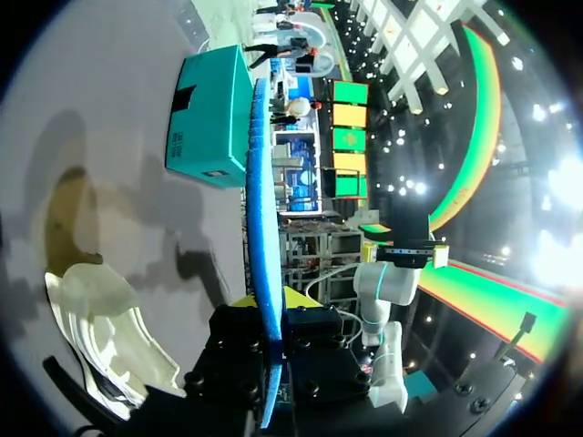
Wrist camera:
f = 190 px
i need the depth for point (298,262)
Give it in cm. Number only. 239
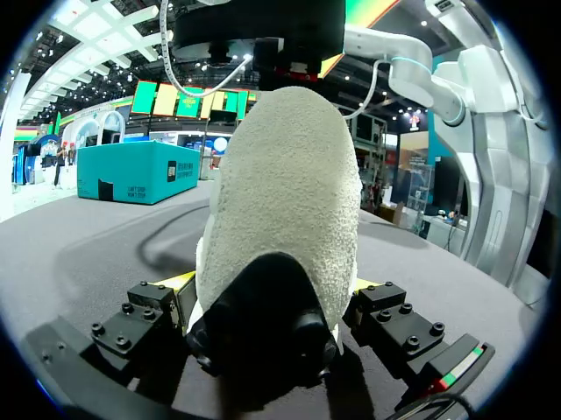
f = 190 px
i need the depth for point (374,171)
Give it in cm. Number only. 261
